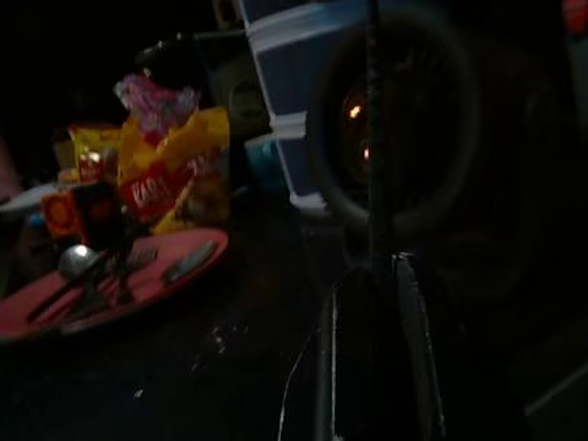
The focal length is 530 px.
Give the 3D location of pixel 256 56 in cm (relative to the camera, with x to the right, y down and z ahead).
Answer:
(-4.3, -18.9, 59.9)

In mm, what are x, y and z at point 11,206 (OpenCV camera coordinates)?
(-668, -35, 1306)

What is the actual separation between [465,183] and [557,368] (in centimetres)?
11.6

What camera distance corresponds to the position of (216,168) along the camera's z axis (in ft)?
2.367

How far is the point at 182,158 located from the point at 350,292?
63.0 cm

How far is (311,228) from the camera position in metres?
0.566

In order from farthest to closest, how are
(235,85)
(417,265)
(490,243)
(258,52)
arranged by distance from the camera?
1. (235,85)
2. (258,52)
3. (490,243)
4. (417,265)

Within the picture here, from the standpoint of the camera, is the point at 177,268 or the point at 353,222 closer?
the point at 353,222

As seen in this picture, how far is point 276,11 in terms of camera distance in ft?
1.885

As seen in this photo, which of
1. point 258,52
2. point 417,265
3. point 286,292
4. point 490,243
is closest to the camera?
point 417,265

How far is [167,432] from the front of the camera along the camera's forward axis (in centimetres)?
26.0

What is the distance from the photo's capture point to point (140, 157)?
70.6 centimetres

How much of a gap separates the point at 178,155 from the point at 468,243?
0.463m

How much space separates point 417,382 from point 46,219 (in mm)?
773

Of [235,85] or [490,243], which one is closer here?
[490,243]

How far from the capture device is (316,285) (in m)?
0.404

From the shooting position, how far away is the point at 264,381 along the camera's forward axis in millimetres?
283

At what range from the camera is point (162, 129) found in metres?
0.700

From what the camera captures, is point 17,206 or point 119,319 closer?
point 119,319

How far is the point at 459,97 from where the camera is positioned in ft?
0.911

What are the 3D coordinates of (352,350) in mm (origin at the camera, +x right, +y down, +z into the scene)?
(8, 18, 74)

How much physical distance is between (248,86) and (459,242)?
63.2 centimetres

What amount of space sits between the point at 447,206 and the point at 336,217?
9.1 centimetres
